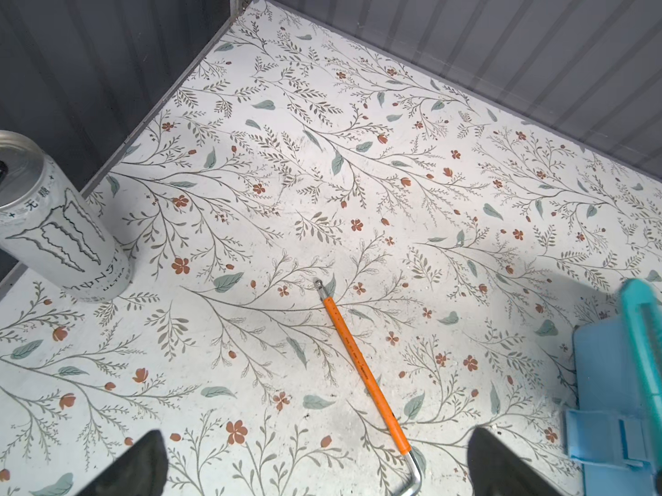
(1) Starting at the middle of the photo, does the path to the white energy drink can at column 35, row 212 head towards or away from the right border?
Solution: away from
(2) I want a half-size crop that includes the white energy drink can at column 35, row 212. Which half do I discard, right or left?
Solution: right
